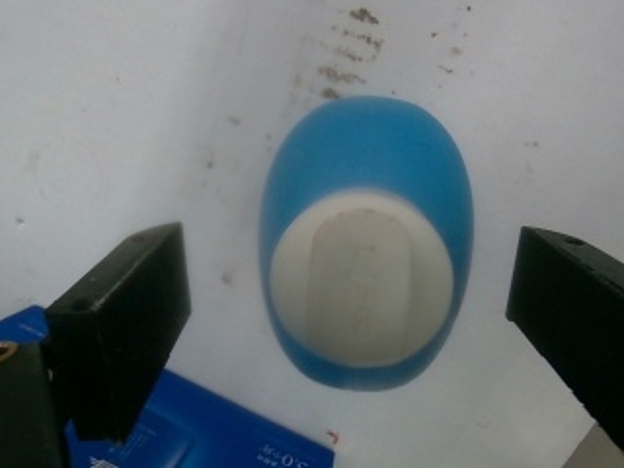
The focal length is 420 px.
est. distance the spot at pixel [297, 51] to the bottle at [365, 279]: 0.212 m
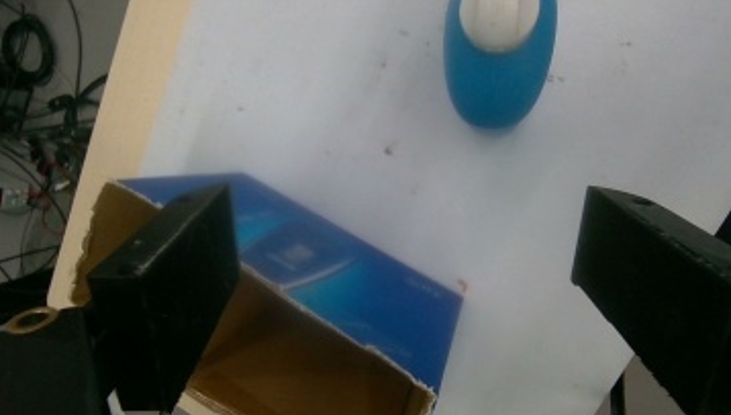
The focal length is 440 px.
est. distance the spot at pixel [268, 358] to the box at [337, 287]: 0.103 m
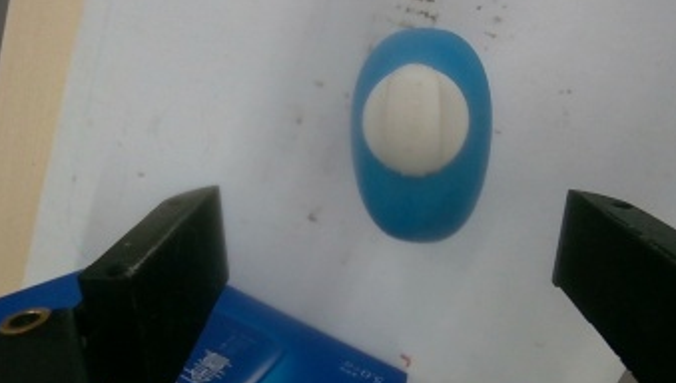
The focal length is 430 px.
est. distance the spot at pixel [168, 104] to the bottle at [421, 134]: 0.289 m
